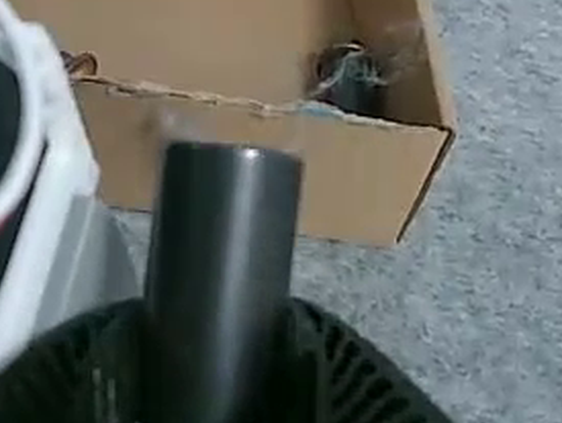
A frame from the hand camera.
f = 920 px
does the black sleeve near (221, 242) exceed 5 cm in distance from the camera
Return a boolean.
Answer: true
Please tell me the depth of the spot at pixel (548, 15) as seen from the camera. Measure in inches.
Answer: 15.9 in
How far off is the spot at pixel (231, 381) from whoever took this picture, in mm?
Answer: 119 mm
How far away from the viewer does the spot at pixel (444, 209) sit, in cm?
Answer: 30.2 cm
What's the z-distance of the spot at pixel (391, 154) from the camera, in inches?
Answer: 9.9 in
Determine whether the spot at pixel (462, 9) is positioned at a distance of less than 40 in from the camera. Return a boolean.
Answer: true
